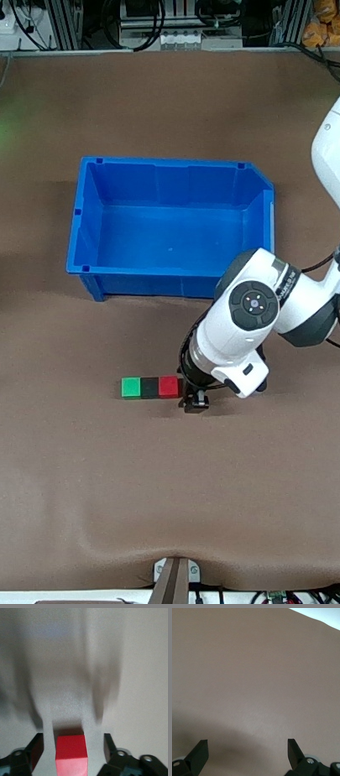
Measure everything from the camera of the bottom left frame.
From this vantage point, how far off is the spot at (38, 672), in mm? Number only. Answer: 132
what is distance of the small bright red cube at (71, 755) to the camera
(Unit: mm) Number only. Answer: 131
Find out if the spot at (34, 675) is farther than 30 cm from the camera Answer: No.
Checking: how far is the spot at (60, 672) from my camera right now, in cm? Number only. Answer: 13.5
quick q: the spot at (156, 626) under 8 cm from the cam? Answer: No.
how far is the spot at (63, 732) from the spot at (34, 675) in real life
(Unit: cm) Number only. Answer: 7.7
